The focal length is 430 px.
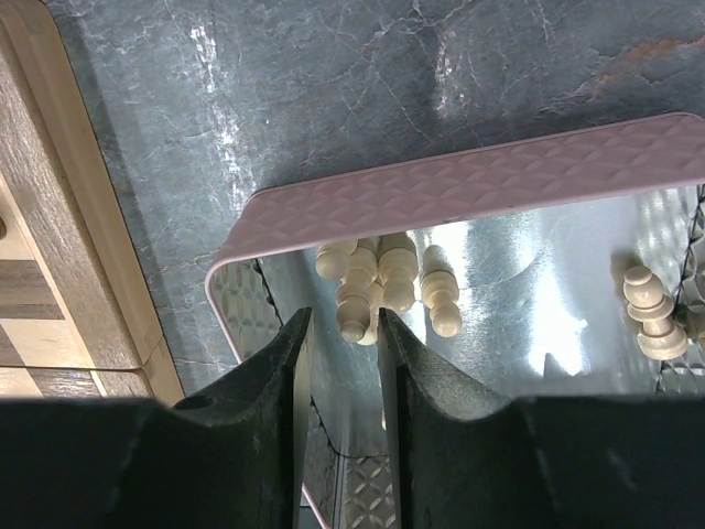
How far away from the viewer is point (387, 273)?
16.6 centimetres

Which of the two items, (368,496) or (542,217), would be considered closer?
(542,217)

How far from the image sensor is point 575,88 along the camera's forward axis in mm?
142

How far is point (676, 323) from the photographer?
17.6 centimetres

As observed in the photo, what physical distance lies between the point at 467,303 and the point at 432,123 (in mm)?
80

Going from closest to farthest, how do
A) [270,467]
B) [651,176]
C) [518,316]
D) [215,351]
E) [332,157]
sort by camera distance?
[270,467], [651,176], [332,157], [518,316], [215,351]

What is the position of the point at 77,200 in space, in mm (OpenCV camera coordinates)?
(-97, -23, 152)

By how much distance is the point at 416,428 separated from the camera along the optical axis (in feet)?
0.234

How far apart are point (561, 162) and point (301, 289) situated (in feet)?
0.371

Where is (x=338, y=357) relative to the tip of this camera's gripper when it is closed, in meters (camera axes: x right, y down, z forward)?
(-0.004, 0.027, 0.064)

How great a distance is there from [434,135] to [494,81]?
26 mm

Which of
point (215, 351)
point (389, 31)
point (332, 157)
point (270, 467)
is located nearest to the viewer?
point (270, 467)

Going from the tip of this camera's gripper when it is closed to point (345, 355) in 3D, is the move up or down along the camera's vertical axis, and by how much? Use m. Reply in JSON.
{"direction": "down", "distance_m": 0.026}

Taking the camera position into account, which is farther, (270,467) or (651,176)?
(651,176)

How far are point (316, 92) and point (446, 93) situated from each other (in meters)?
0.044

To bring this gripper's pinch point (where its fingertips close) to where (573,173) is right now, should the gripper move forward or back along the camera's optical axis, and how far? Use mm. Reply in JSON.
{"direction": "back", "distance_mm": 29}

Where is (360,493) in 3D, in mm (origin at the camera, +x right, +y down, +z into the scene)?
(6, 125, 235)

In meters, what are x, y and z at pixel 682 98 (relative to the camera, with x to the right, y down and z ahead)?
(0.110, -0.055, 0.141)

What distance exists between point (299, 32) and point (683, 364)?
0.686ft

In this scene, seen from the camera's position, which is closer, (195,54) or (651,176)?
(651,176)

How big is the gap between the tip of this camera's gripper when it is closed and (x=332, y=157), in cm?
6.0

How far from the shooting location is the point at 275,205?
152 millimetres

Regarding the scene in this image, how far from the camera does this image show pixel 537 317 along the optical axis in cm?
19.2

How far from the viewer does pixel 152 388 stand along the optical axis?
0.205m

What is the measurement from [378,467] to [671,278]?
17.6 centimetres

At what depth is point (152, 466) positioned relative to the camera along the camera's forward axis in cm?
3.7

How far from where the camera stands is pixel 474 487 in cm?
5.1
